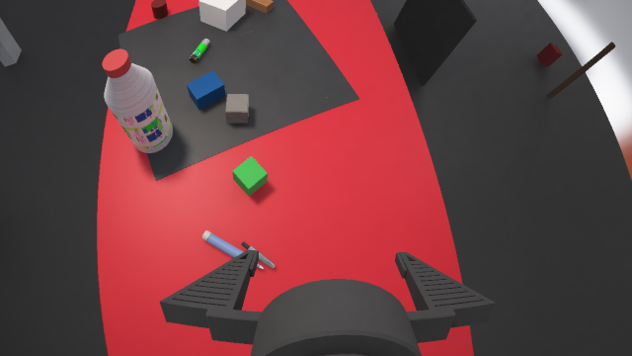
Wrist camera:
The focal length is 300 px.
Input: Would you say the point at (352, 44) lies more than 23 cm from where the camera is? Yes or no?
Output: yes
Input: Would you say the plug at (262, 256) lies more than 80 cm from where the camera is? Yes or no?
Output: no
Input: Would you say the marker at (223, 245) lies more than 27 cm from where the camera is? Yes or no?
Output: yes
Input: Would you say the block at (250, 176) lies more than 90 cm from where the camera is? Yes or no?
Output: no
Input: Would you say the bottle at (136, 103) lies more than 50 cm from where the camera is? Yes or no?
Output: no
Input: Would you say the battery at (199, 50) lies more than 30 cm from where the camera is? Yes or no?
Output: yes
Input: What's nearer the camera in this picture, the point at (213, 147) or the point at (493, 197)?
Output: the point at (213, 147)
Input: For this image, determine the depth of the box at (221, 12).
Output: about 44.8 cm
